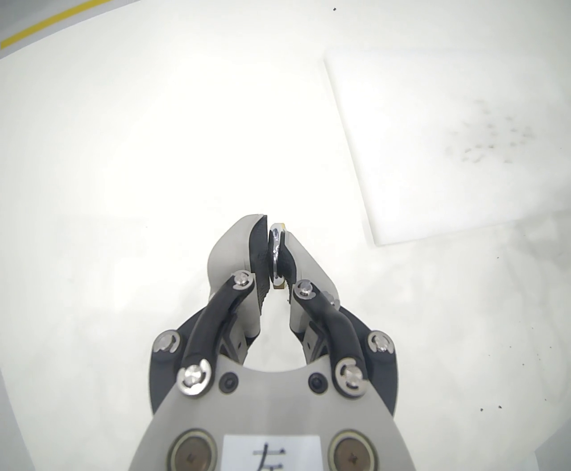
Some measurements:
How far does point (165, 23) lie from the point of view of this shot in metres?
The z-distance from the camera to point (165, 23) is 0.211 meters.
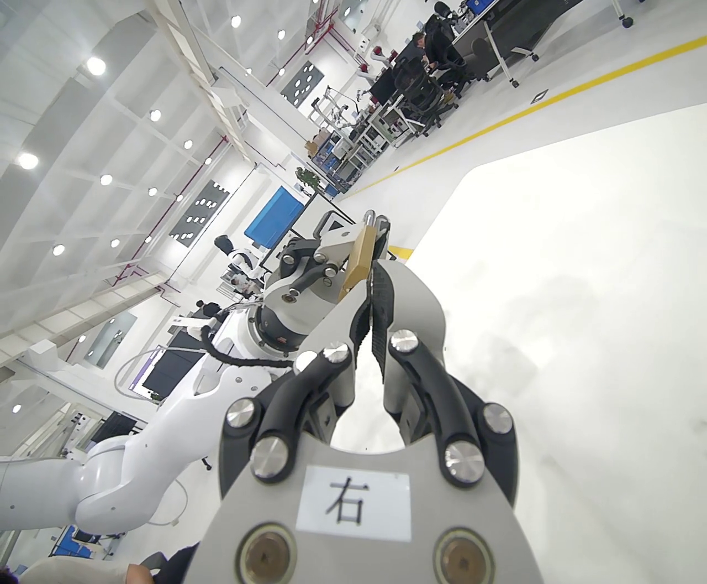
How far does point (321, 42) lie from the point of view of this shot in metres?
The z-distance from the camera to point (321, 42) is 6.002 meters.
